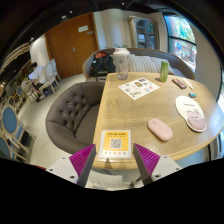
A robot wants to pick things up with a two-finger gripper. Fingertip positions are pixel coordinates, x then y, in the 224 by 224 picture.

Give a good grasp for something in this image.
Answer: [[153, 139], [168, 125]]

